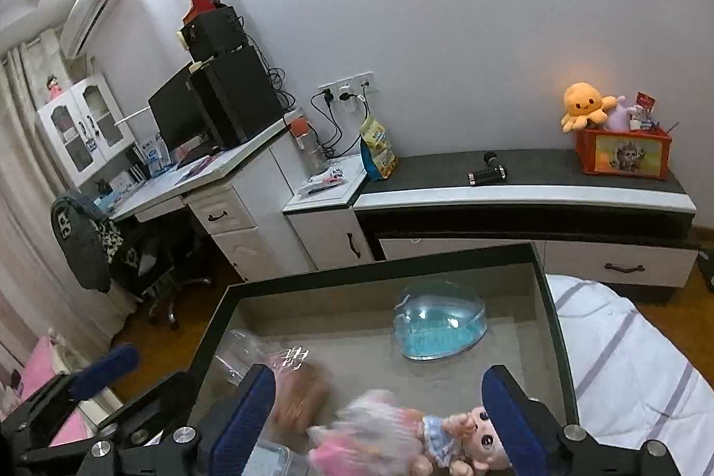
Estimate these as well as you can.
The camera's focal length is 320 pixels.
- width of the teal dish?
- 7.1 cm
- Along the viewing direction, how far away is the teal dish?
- 23.5 cm
